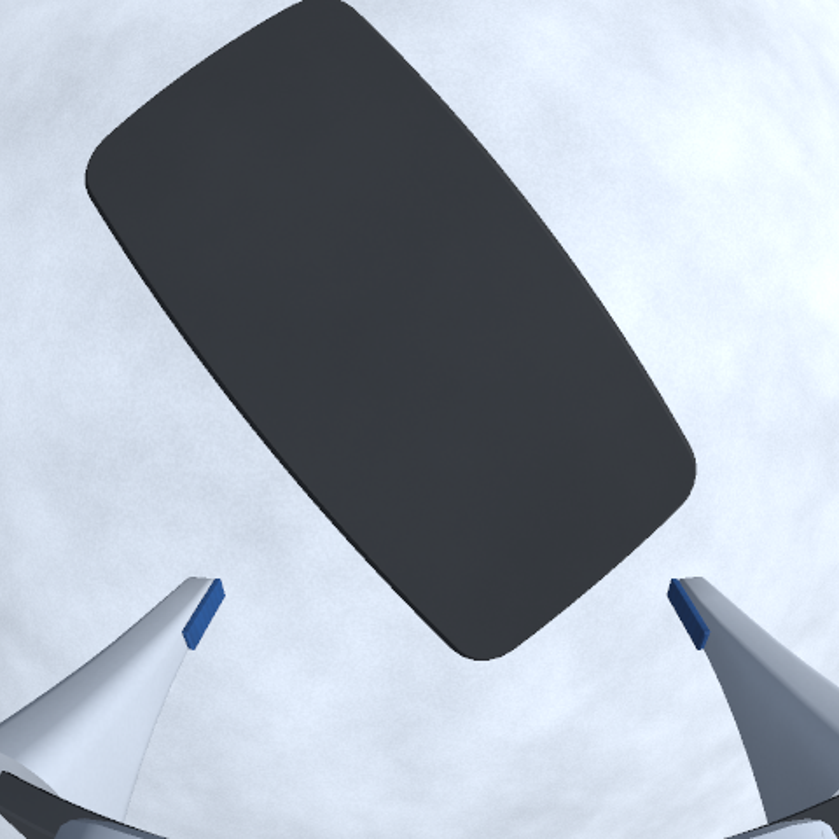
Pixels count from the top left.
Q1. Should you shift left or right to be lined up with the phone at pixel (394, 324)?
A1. Left.

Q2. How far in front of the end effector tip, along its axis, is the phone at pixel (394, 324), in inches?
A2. 0.9 inches.

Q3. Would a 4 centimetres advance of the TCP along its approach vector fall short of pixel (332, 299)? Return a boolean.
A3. False

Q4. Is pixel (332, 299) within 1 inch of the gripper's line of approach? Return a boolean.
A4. False

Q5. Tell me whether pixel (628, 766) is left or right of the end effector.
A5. Right.

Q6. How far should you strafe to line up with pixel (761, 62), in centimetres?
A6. 10.5 centimetres to the right.

